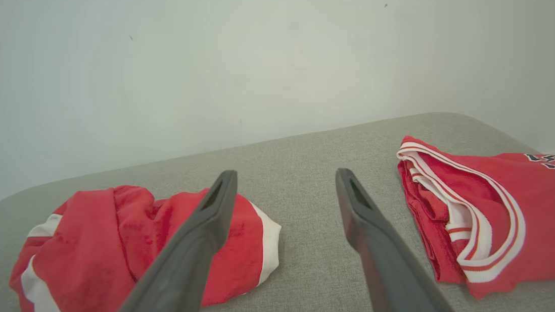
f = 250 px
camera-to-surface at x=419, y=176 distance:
25.1 centimetres
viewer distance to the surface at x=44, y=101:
64.8 centimetres
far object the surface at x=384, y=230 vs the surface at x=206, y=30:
the surface at x=206, y=30
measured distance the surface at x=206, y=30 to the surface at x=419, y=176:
52.6 centimetres
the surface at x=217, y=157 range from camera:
46.0 centimetres
